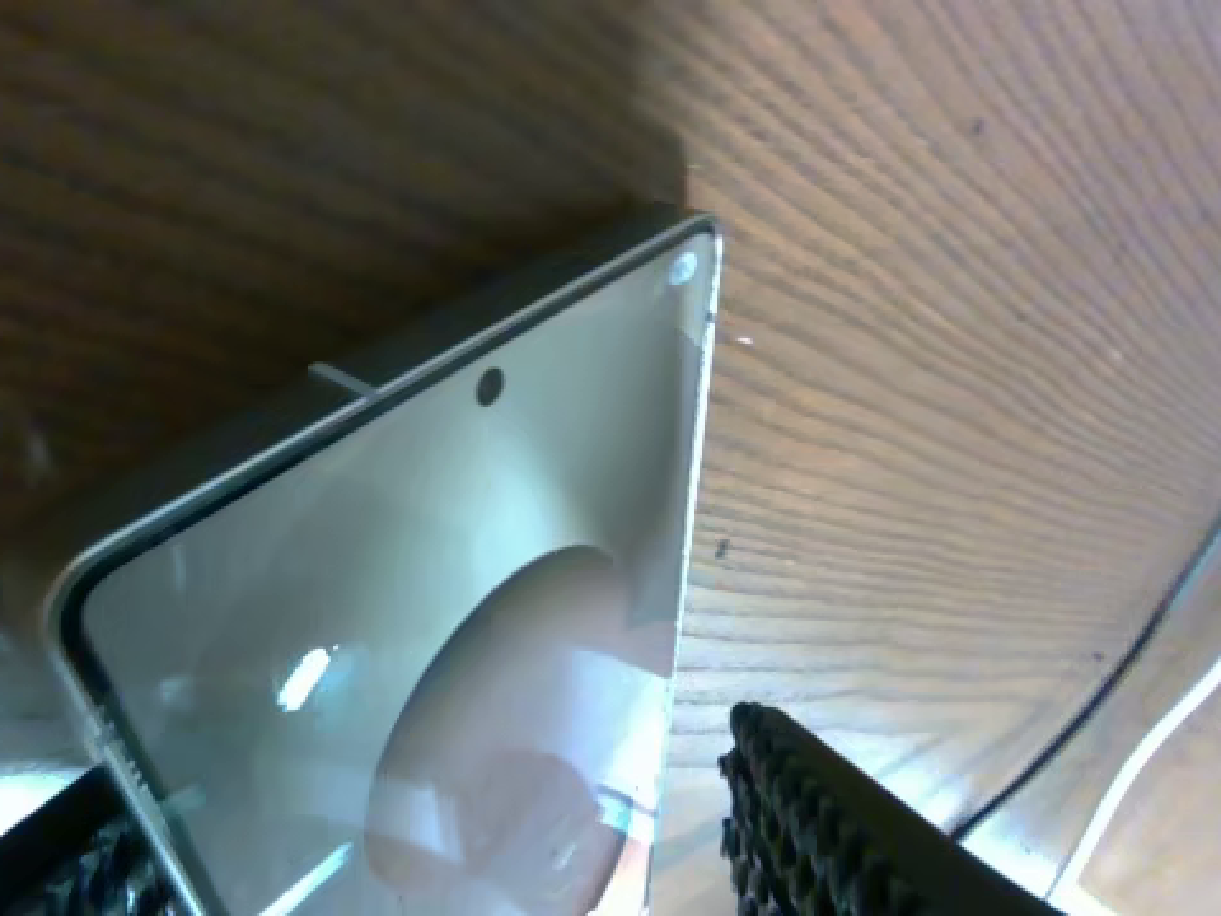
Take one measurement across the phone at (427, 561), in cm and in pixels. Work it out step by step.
True span ~ 8.2 cm
Endpoints: (3, 565), (685, 560)
Span in pixels = sqrt((685 - 3)**2 + (565 - 560)**2) = 682 px
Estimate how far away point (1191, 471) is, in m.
0.303
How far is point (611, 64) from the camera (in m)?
0.085
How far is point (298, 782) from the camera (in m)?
0.080
